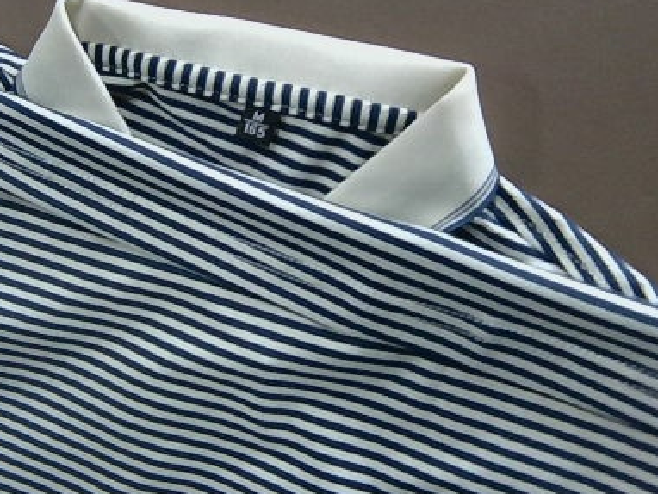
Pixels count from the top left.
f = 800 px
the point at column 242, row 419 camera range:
11.6 inches
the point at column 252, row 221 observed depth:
10.5 inches
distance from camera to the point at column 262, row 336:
11.0 inches
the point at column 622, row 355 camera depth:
10.6 inches
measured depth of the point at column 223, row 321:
11.1 inches
